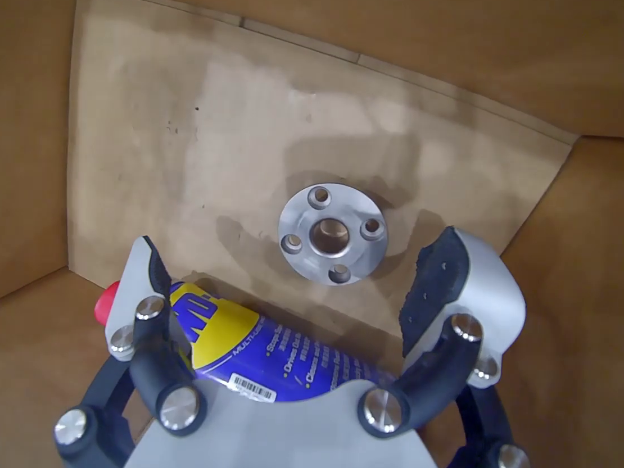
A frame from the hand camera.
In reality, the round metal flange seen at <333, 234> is 5.5cm wide.
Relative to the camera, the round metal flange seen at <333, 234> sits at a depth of 14.0cm.
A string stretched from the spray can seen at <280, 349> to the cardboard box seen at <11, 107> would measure 21.2cm.
